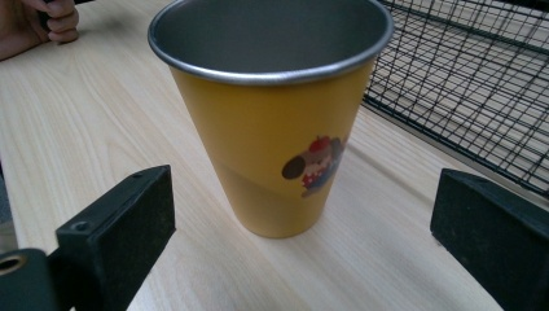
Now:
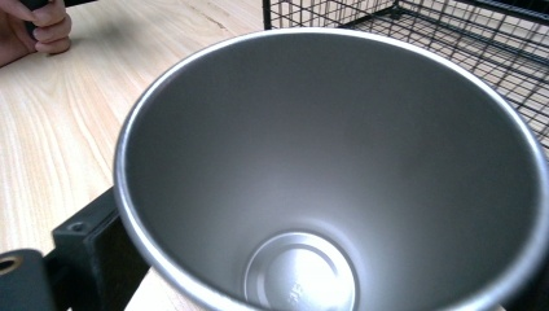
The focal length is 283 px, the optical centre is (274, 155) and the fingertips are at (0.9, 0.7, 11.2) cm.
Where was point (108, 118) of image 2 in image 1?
[117, 89]
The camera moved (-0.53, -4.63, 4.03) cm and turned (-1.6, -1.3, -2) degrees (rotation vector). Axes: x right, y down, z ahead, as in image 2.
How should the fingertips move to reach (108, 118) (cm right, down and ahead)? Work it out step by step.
Same point in image 1: (117, 89)
Lens distortion: small
With the camera's turn undone = (117, 89) rotated by (1.6, 1.3, 2) degrees = (127, 76)
Shift in y = 76 - 118 = -42 px
Pixels from centre = 76 - 155 = -79 px
Depth = (focal length · move down - pixels from centre · move ahead) / shift = (283 · (-4.63) - (-79) · 4.03) / (-42) = (-1310.29 - (-318.37)) / (-42) = -991.92 / (-42) = 23.6 cm
Right of the camera ≈ -14.0 cm
Down from the camera ≈ -3.1 cm
From the fingertips = (right, down, depth) - fingertips = (-14.0, -3.1, 23.6) - (0.9, 0.7, 11.2) = (-14.9, -3.8, 12.4) cm
Between the fingers? no
